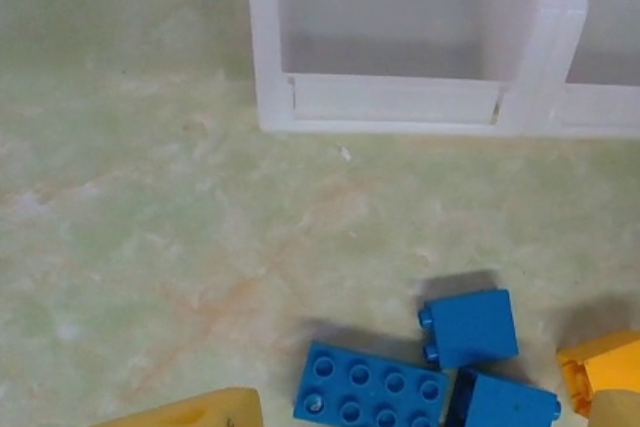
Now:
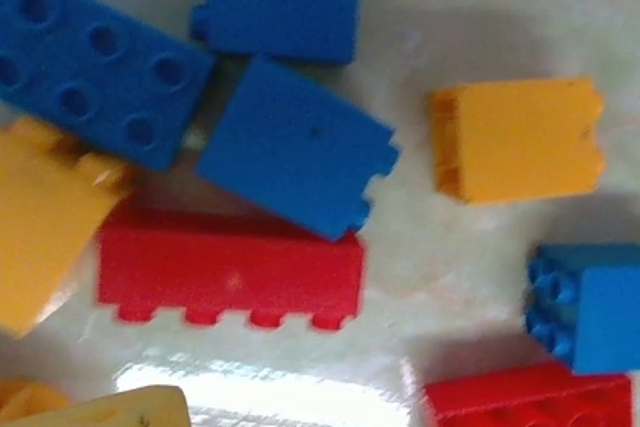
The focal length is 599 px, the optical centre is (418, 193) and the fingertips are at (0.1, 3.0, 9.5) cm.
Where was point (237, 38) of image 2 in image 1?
[455, 360]
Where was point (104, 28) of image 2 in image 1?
[393, 376]
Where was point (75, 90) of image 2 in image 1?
[386, 415]
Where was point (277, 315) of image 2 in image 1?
out of view
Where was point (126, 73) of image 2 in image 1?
[408, 398]
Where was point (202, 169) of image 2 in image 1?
out of view
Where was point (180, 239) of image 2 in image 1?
out of view
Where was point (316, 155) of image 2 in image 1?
[520, 420]
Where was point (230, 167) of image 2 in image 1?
out of view
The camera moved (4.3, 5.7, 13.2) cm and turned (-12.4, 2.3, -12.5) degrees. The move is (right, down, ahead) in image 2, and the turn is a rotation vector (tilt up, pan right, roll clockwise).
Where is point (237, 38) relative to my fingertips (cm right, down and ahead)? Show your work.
Same point in image 1: (455, 360)
Lens distortion: small
With the camera's turn undone = (455, 360) rotated by (12.4, -2.3, 12.5) degrees = (408, 228)
Shift in y = 228 − 38 = 190 px
Pixels from centre = 228 − 193 = 35 px
Depth = (focal length × move down − pixels from centre × move ahead) ÷ shift = (599 × 5.7 − 35 × 13.2) ÷ 190 = (3414.3 − 462) ÷ 190 = 2952.3 ÷ 190 = 15.5 cm
Right of the camera = (x − centre x) × depth ÷ focal length = (237 − 418) × 15.5 ÷ 599 = -4.7 cm
Down from the camera = (y − centre y) × depth ÷ focal length = (38 − 193) × 15.5 ÷ 599 = -4.0 cm
Offset = (right, down, depth) − fingertips = (-4.7, -4.0, 15.5) − (0.1, 3.0, 9.5) = (-4.8, -7.0, 6.0) cm
Between the fingers? no
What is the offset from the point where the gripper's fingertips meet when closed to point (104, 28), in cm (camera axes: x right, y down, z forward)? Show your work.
Same point in image 1: (393, 376)
Lens distortion: small
With the camera's turn undone = (393, 376) rotated by (12.4, -2.3, 12.5) degrees = (347, 231)
Shift in x = 347 − 104 = 243 px
Pixels from centre = 347 − 418 = -71 px
Depth = (focal length × move right − pixels from centre × move ahead) ÷ shift = (599 × 4.3 − (-71) × 13.2) ÷ 243 = (2575.7 − (-937.2)) ÷ 243 = 3512.9 ÷ 243 = 14.5 cm
Right of the camera = (x − centre x) × depth ÷ focal length = (104 − 418) × 14.5 ÷ 599 = -7.6 cm
Down from the camera = (y − centre y) × depth ÷ focal length = (28 − 193) × 14.5 ÷ 599 = -4.0 cm
Offset = (right, down, depth) − fingertips = (-7.6, -4.0, 14.5) − (0.1, 3.0, 9.5) = (-7.7, -7.0, 5.0) cm
Between the fingers? no
